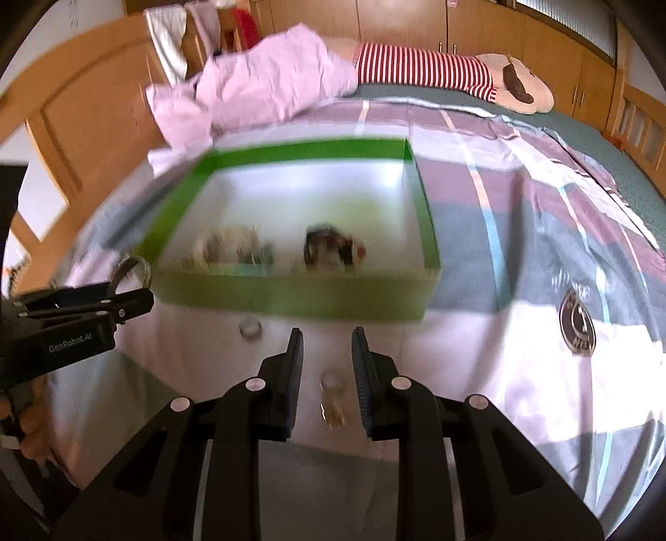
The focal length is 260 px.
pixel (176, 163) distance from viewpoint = 0.417 m
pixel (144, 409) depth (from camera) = 0.174 m
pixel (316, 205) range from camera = 0.316 m
